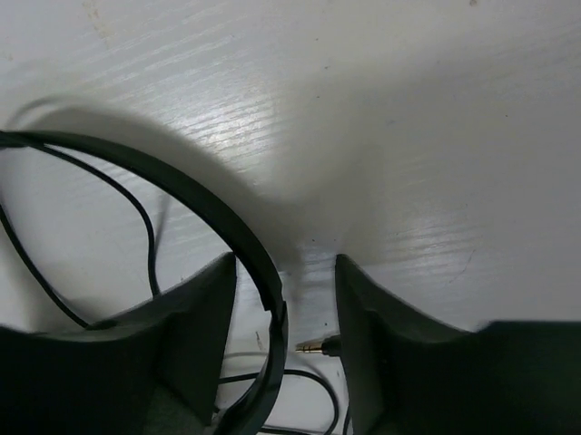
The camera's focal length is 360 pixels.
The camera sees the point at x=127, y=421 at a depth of 6.2 centimetres.
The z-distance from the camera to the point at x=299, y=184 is 13.8 centimetres.
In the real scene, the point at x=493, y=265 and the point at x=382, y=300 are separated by 7.2 centimetres, point to point.
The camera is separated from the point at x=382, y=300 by 9.3 centimetres.
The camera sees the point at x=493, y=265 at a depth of 14.0 centimetres.
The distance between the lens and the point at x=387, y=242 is 14.3 centimetres.
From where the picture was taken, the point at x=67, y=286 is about 17.8 centimetres away.
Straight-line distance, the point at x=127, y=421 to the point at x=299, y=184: 9.5 centimetres.
